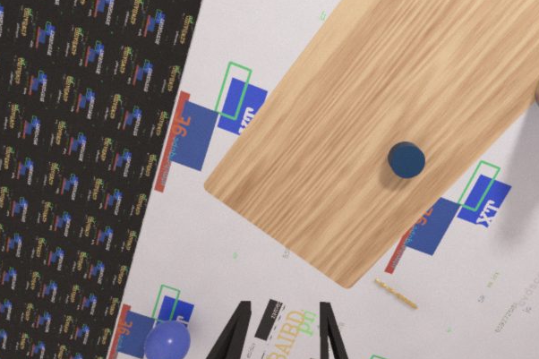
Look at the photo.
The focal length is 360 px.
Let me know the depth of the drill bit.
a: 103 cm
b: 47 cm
b
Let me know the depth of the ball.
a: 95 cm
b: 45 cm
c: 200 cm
b
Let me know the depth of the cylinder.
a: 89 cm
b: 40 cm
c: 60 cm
b
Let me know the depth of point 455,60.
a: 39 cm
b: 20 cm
a
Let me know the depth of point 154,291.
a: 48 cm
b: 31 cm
a
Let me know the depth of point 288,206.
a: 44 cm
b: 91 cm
a
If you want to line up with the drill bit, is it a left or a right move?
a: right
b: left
a
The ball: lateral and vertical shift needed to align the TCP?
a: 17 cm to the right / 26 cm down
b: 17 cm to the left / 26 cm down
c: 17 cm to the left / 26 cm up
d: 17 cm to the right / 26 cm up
b
